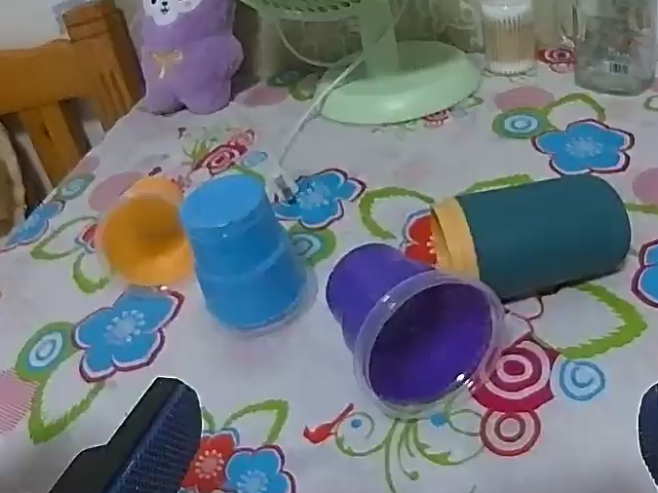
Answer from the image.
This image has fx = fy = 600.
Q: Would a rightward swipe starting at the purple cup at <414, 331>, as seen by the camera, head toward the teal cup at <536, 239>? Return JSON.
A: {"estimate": "yes"}
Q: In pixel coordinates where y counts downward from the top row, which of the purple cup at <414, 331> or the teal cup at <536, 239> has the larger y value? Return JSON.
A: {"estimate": "the purple cup"}
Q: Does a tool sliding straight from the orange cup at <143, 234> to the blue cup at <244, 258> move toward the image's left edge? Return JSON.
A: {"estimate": "no"}
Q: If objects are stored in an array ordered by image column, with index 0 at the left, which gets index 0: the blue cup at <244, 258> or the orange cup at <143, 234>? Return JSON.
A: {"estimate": "the orange cup"}
